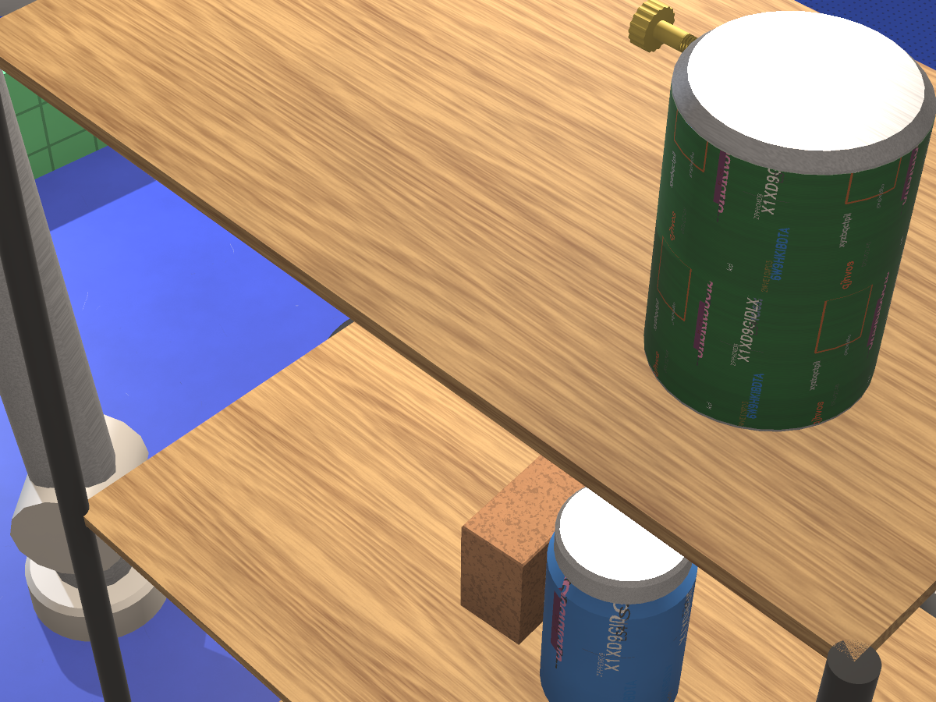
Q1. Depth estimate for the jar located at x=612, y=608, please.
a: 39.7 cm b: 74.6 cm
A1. b

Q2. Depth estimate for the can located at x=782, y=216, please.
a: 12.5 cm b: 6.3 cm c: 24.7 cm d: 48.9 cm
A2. d

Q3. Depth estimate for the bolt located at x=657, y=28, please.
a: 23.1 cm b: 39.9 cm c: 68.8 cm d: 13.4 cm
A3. c

